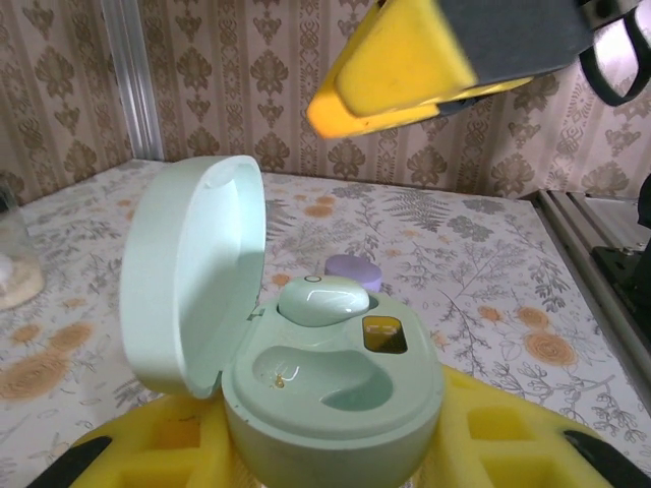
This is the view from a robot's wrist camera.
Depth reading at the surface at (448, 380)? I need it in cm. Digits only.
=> 7.6
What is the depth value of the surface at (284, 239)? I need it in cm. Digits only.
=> 48.2
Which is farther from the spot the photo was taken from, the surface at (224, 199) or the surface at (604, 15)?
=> surface at (604, 15)
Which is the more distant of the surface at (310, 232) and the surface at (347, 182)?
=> surface at (347, 182)
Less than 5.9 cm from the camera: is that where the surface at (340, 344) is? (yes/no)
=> No
